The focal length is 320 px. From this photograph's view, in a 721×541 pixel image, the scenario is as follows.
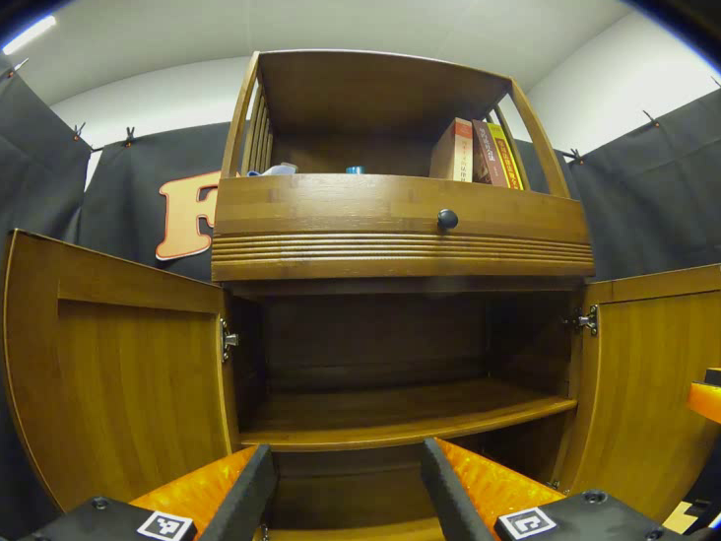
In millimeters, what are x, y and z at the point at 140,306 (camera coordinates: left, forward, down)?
(157, 184, 25)

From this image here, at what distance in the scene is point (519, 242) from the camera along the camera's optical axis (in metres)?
0.398

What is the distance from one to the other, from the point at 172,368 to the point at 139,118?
1398mm

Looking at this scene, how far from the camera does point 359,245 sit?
36.6 cm

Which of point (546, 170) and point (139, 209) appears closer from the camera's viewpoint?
point (546, 170)

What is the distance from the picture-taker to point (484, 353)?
0.723 m

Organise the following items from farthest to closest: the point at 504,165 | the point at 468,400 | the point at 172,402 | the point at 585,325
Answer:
the point at 504,165, the point at 468,400, the point at 585,325, the point at 172,402

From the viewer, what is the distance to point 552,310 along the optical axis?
0.499 meters

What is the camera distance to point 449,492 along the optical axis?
0.082 metres

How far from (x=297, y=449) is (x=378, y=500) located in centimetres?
39.8

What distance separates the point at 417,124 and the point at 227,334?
0.797 m

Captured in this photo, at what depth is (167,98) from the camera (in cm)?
104.8

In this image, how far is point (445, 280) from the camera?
0.379 m

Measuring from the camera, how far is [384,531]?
1.312ft

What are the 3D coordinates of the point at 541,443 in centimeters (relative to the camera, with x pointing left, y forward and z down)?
(-37.0, 46.0, 37.5)

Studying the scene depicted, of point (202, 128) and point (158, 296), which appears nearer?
point (158, 296)

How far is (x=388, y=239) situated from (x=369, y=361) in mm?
435

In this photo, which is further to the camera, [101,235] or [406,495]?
[101,235]

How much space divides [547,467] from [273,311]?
2.369 feet

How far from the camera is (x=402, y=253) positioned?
14.56 inches

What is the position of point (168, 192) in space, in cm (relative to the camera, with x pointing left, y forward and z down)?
(61.8, 87.0, -30.9)

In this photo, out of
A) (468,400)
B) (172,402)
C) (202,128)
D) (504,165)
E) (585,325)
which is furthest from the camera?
(202,128)

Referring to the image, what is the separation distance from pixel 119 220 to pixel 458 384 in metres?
1.138
